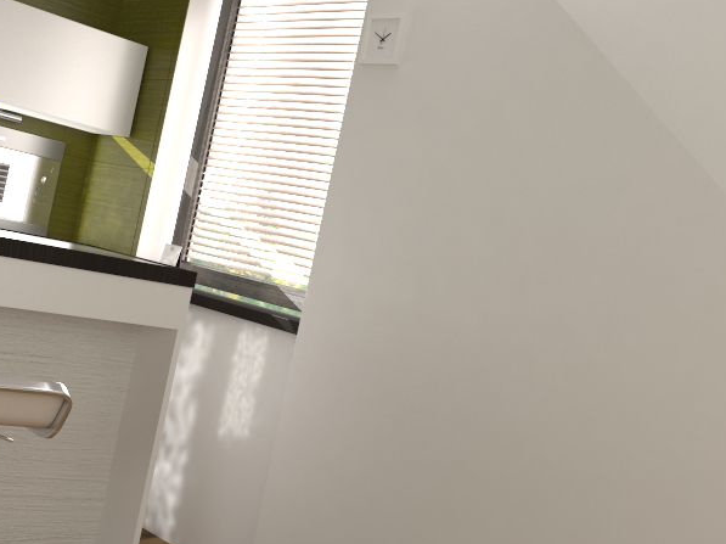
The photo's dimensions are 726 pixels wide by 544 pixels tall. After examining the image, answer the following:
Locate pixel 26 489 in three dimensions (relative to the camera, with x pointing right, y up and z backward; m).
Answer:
(-1.08, -0.70, -3.39)

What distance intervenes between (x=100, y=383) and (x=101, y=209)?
5.57 ft

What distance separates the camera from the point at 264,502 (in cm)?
387

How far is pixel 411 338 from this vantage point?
138 inches

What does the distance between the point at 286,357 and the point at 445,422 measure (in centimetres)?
89

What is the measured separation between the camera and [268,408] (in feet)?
13.4

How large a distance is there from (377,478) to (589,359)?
33.6 inches

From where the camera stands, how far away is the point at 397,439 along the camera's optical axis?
3.50 meters

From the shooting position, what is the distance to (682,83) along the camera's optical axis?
2996 mm

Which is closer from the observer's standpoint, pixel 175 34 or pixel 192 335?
pixel 192 335

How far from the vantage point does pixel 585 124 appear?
125 inches

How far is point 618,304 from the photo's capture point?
303 centimetres

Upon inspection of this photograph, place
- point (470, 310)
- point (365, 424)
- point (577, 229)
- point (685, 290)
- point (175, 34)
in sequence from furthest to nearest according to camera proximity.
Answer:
point (175, 34), point (365, 424), point (470, 310), point (577, 229), point (685, 290)

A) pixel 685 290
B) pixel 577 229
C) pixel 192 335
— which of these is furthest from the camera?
pixel 192 335

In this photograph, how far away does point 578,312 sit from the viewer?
10.2 ft

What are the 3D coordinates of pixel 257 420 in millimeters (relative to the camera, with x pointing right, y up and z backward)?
(-405, -567, -4117)

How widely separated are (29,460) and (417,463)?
1.23 m

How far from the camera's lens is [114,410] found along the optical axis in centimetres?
359

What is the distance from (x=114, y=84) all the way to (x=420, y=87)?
181cm

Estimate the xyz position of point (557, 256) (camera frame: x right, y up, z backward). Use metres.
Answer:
(0.56, 0.05, -3.19)

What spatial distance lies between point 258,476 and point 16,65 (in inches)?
79.6

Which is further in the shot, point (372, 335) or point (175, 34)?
point (175, 34)

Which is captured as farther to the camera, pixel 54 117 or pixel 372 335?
pixel 54 117
